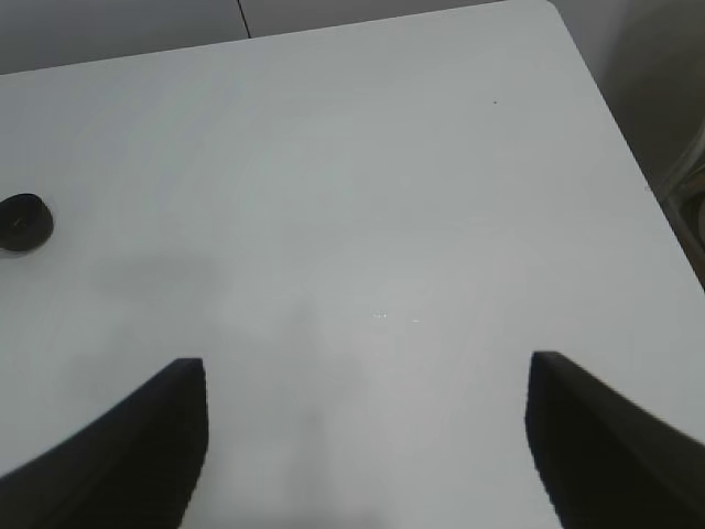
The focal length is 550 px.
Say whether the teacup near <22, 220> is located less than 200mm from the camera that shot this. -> nope
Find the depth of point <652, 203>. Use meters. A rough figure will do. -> 0.43m
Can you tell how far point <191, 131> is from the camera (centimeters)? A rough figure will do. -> 51cm
